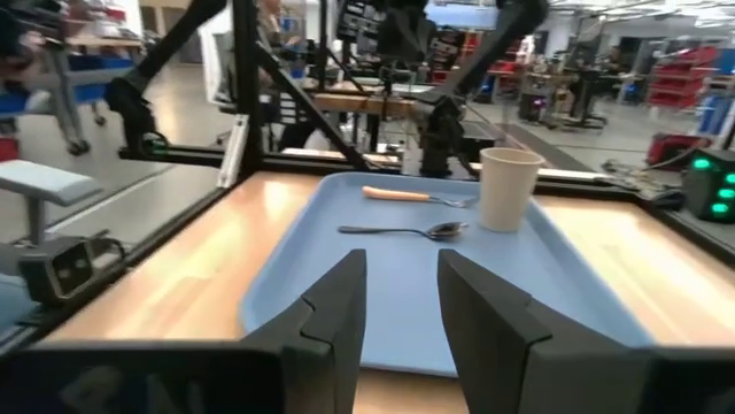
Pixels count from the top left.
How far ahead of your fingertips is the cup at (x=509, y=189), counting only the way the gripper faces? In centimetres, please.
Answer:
About 36.6 centimetres, forward only.
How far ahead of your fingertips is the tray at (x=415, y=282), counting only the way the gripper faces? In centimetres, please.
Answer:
About 24.8 centimetres, forward only.
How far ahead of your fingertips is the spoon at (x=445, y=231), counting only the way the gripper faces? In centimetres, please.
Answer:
About 36.1 centimetres, forward only.
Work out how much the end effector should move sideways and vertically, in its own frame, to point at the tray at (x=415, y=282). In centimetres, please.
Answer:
The in-plane displacement from the gripper axis to the tray at (x=415, y=282) amounts to 4.1 centimetres to the right and 16.3 centimetres down.
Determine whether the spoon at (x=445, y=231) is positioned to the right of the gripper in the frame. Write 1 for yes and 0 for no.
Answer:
1
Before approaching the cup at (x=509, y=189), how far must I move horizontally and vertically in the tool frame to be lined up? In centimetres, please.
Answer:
To line the gripper up with the cup at (x=509, y=189) in its own frame, it should move 17.6 centimetres to the right and 9.7 centimetres down.
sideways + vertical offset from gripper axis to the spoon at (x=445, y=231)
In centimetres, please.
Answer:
It's 9.5 centimetres to the right and 15.6 centimetres down in the gripper's frame.
